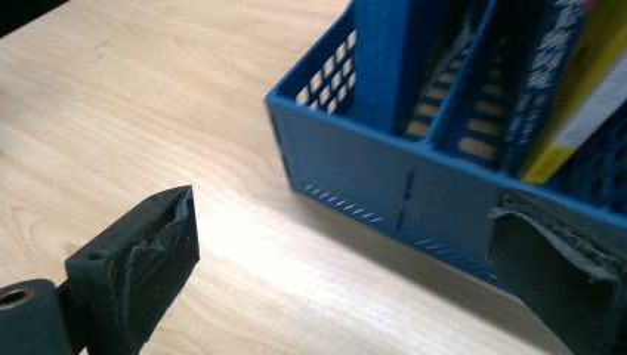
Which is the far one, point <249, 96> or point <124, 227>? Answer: point <249, 96>
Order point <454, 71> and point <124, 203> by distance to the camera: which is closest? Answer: point <124, 203>
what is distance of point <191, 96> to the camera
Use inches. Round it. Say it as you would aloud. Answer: twelve inches
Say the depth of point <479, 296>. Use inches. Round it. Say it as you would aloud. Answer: seven inches
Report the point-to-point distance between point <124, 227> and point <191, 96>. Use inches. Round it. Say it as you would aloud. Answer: eleven inches
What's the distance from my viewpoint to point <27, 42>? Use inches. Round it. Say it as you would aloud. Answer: sixteen inches
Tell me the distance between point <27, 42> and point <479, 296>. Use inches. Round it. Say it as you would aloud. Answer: twenty-two inches
